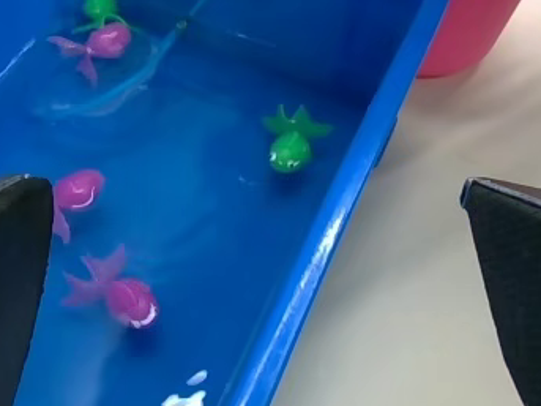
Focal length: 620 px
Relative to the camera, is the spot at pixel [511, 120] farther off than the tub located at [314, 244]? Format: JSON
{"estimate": true}
